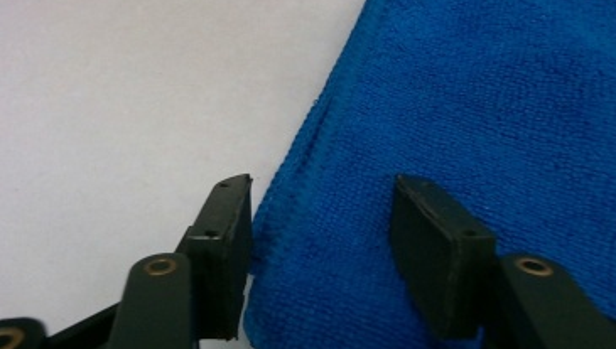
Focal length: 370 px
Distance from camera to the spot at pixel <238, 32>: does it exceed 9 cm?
yes
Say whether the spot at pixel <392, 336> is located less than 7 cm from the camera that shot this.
no
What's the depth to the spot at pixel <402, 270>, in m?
0.090
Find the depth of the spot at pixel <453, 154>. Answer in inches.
4.4
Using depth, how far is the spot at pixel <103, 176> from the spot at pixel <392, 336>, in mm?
106
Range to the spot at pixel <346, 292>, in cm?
9.0
